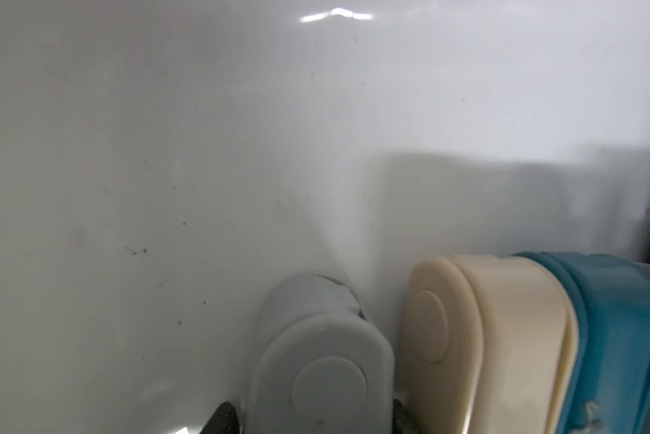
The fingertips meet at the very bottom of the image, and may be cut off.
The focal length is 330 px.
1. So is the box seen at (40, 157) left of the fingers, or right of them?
left
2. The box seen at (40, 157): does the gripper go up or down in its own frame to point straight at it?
up
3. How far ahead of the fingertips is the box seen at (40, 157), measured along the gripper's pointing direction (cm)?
1.0 centimetres
